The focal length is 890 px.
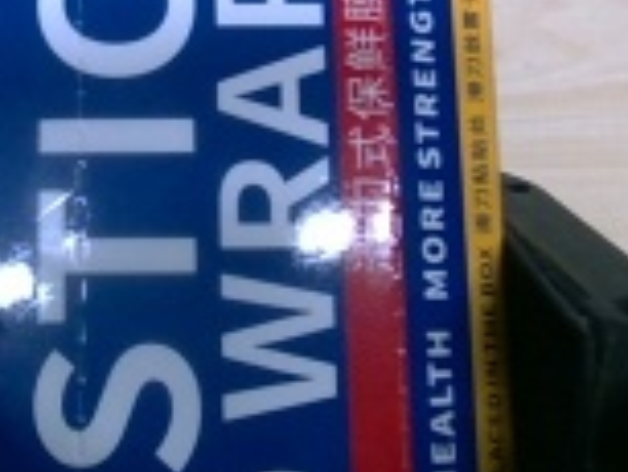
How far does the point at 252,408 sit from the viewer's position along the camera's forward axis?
8.3cm

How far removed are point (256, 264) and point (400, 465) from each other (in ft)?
0.073

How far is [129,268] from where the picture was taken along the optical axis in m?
0.082

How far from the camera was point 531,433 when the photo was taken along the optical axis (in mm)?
89

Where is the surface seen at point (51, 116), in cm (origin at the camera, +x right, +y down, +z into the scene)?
(-2.5, -1.1, 8.1)

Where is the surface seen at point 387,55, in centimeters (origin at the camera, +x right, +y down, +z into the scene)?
(0.7, -1.8, 8.9)

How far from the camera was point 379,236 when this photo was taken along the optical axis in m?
0.088

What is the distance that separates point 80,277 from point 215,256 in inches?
0.50

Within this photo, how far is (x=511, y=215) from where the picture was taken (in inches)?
3.77

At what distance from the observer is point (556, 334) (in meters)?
0.084

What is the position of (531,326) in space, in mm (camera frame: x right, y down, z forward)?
(19, 8, 87)

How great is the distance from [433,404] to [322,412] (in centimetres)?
1.0

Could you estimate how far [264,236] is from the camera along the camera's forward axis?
85 mm

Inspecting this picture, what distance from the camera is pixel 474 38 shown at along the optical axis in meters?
0.092

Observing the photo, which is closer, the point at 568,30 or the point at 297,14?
the point at 297,14

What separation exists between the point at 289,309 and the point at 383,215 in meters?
0.013

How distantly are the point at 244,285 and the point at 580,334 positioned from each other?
0.093ft

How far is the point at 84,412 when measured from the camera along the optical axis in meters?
0.080

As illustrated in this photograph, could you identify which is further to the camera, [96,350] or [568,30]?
[568,30]

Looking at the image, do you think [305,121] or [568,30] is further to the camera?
[568,30]
